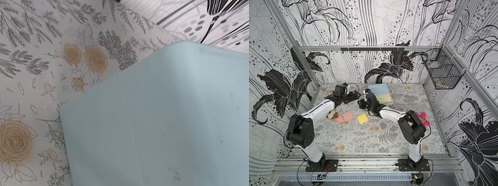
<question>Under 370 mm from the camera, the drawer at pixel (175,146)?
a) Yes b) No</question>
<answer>a)</answer>
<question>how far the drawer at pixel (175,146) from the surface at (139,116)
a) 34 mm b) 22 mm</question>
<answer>a)</answer>
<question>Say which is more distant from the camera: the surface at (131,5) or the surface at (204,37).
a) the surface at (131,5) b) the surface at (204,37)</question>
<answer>b)</answer>
